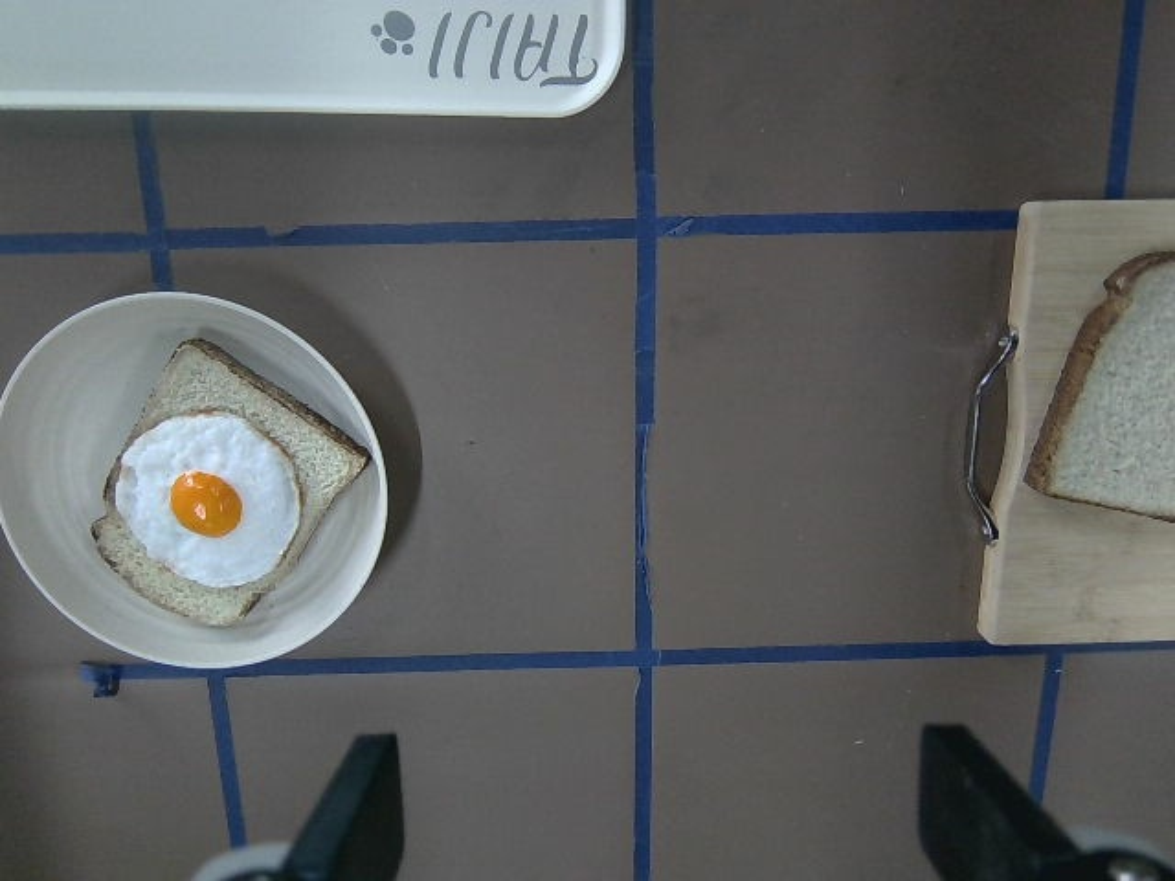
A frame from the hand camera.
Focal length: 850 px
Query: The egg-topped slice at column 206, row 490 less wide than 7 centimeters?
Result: Nope
